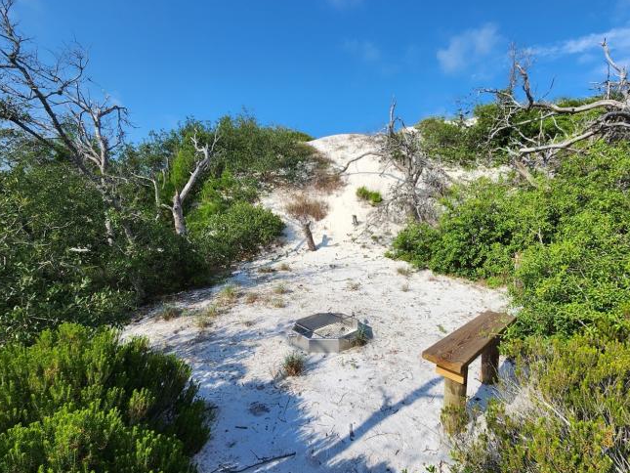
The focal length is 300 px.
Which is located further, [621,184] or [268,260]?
[268,260]

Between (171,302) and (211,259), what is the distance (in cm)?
269

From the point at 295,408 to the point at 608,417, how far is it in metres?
2.59

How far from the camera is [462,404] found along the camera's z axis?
272 centimetres

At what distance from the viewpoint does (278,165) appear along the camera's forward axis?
14.7 metres

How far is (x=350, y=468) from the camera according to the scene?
8.31 feet

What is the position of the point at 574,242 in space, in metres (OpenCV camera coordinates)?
(2.91, 0.07, 3.24)

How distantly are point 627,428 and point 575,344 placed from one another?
699mm

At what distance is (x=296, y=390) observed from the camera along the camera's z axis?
11.5 ft

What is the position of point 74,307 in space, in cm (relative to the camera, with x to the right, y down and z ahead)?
(-305, 90, 399)

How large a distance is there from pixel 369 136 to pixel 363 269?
8081 mm

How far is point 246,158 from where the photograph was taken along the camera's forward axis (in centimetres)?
1471

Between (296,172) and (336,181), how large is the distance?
2.14m

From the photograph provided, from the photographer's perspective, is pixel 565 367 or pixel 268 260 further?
pixel 268 260

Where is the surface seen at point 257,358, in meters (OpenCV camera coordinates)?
(-0.79, 1.68, 4.20)

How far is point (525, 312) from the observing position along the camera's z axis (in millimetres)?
3127

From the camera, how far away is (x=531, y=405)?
196 cm

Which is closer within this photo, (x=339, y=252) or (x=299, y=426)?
(x=299, y=426)

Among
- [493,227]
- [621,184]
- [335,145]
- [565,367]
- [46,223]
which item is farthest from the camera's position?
[335,145]

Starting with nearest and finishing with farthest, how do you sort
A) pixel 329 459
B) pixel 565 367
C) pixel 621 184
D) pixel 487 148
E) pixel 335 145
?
pixel 565 367 < pixel 329 459 < pixel 621 184 < pixel 487 148 < pixel 335 145

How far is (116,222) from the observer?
6011 millimetres

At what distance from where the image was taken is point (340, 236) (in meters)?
11.1

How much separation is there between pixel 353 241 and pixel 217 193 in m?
6.27
